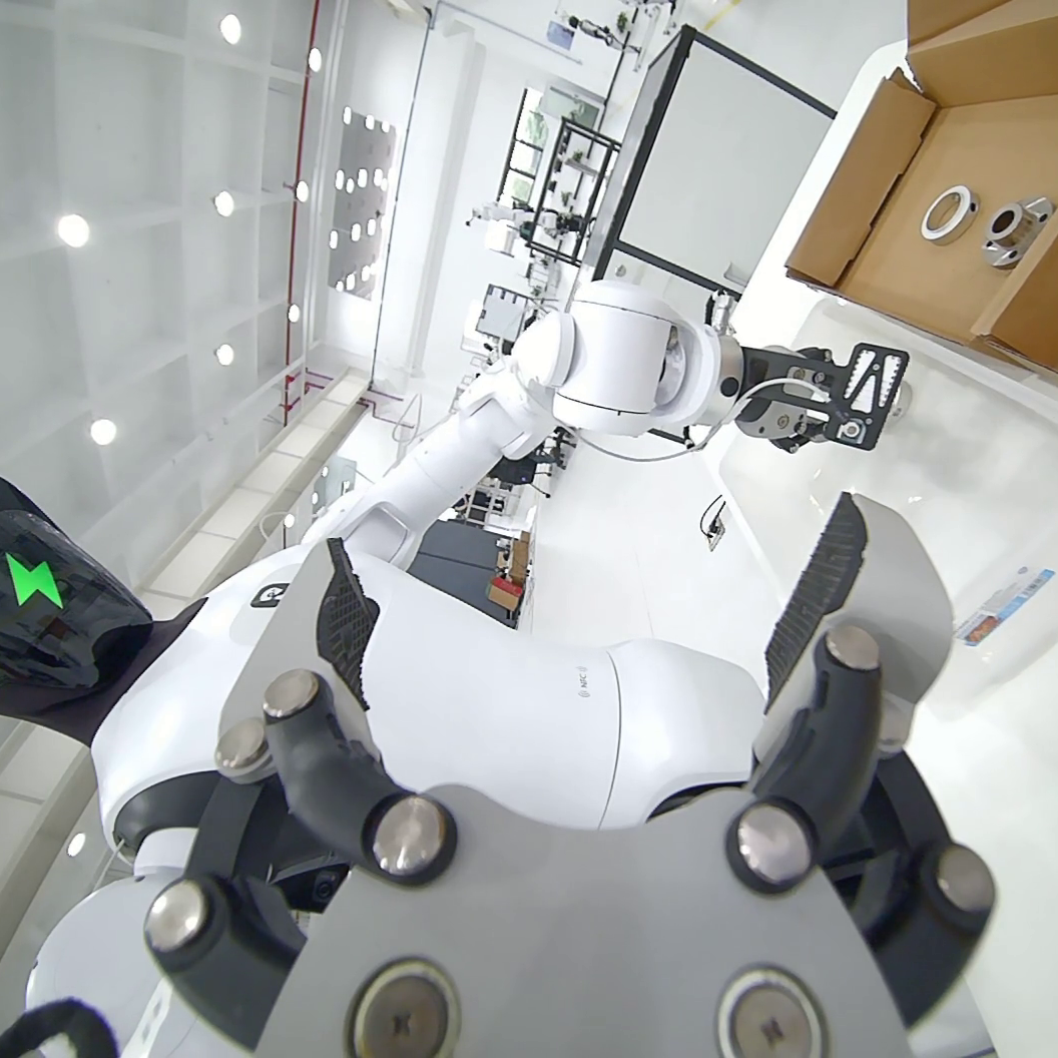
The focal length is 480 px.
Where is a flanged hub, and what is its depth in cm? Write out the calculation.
Position in the image: (1013, 231)
Edge pixels: (989, 263), (1034, 198)
Span in the image = sqrt((1034 - 989)**2 + (263 - 198)**2) = 79 px
Physical span ~ 5.4 cm
Depth = focal length * physical span / span in the image = 480 * 5.4 / 79 = 32.8 cm
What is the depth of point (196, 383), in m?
5.293
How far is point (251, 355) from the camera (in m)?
6.015
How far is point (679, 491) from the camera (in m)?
2.636
